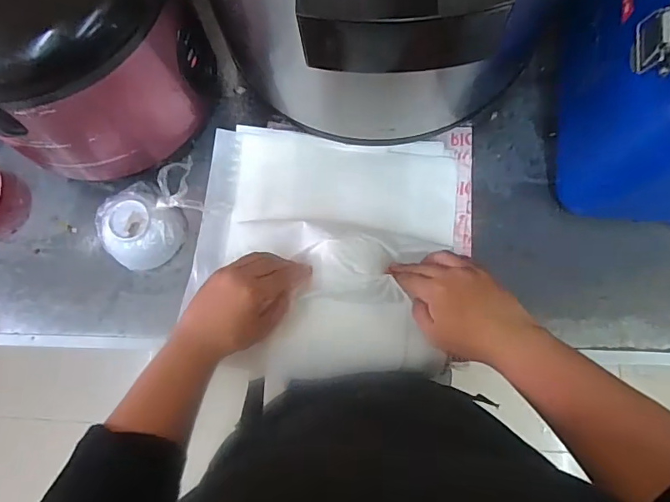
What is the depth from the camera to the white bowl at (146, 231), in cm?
52.4
